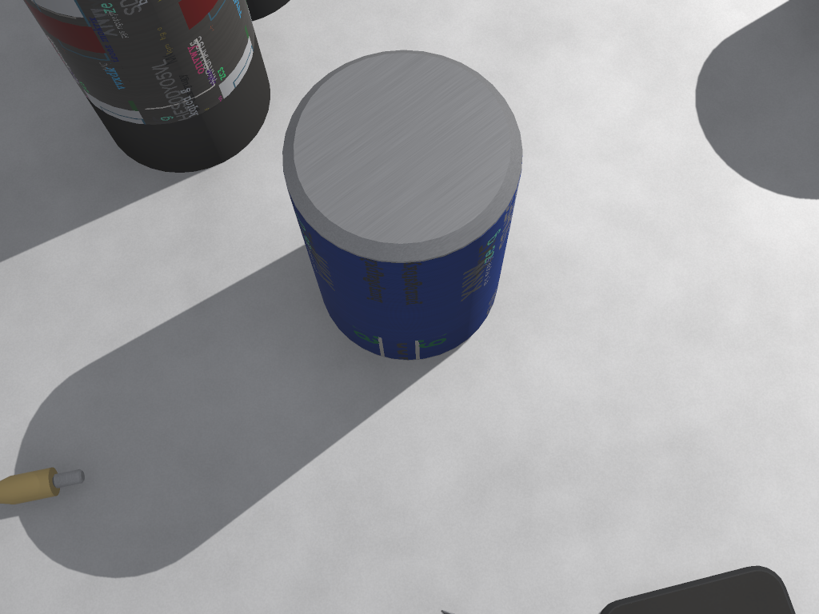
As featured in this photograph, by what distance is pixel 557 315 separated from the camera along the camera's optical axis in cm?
36.5

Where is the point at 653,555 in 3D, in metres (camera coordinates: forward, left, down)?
(0.332, -0.092, 0.093)

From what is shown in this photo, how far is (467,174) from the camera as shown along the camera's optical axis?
0.867 feet

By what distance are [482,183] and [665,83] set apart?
180mm

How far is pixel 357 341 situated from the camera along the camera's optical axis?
1.157 ft

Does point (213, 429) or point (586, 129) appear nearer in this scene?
point (213, 429)

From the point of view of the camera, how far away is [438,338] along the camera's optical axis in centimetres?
33.4

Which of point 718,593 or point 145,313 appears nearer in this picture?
point 718,593

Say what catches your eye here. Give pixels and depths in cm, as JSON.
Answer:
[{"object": "can", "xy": [405, 197], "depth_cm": 26.2}]

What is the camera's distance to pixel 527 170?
15.27 inches

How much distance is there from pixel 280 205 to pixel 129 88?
0.082 m

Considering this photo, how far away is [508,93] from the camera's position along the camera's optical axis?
1.317ft

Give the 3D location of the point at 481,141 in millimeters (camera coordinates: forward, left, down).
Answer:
(268, -22, -50)

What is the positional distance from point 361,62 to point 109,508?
19.5 cm

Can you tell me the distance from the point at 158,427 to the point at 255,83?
0.149 metres

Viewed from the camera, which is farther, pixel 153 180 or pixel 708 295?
pixel 153 180

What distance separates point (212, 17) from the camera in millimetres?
318

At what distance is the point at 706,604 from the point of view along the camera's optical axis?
31.8cm
